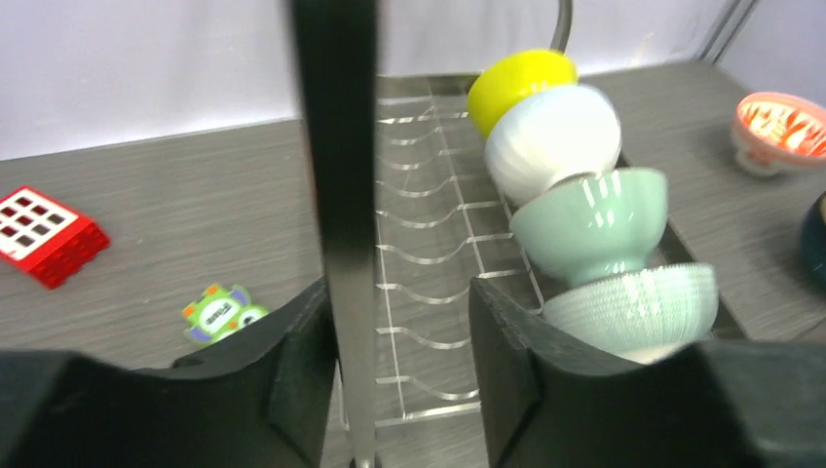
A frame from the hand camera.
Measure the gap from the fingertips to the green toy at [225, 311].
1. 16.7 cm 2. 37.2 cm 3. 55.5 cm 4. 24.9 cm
4. 24.9 cm
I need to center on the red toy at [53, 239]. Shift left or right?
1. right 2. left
2. left
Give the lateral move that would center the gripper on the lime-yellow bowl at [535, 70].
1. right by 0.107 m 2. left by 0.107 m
1. right by 0.107 m
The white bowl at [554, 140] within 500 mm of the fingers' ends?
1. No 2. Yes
2. Yes
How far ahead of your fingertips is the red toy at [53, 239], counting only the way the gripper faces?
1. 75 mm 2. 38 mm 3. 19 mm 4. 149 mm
4. 149 mm
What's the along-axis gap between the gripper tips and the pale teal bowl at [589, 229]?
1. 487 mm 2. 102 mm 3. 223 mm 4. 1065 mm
2. 102 mm
